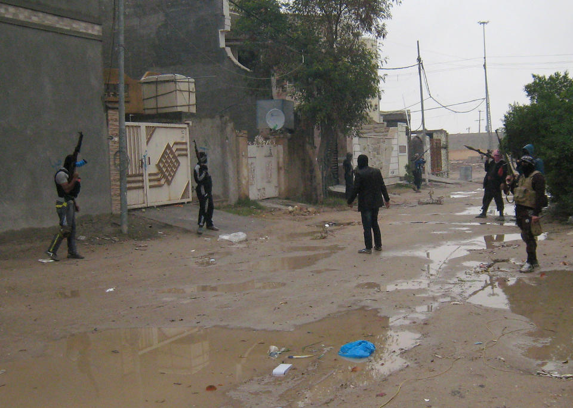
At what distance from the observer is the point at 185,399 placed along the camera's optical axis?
160 inches

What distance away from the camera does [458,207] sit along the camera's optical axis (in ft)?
62.0

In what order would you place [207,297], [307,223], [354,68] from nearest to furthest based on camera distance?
[207,297], [307,223], [354,68]

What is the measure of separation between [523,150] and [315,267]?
3.82 meters

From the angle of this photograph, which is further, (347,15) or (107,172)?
(347,15)

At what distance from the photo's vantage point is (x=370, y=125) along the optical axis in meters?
33.2

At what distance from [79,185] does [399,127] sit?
27280 millimetres

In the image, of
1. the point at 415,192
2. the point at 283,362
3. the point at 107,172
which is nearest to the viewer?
the point at 283,362

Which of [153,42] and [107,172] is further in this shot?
[153,42]

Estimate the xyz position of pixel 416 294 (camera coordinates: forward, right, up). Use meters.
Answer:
(6.88, 1.62, -1.12)

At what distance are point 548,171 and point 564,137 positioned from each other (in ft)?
3.65

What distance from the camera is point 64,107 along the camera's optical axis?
11977 millimetres

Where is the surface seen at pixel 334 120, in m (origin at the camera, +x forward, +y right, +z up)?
(20.50, 1.78, 3.07)

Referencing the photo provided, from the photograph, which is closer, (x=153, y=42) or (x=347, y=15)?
(x=347, y=15)

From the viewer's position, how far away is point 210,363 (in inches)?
189

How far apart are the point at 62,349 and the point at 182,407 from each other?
1923 mm

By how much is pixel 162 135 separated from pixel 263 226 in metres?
3.77

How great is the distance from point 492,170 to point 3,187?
11.5m

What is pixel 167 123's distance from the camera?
626 inches

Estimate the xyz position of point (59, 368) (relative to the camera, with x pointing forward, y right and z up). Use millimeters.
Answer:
(4789, -1961, -1417)

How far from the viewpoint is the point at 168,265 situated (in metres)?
9.70

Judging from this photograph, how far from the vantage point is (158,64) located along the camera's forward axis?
81.2ft

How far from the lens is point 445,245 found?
10.6 meters
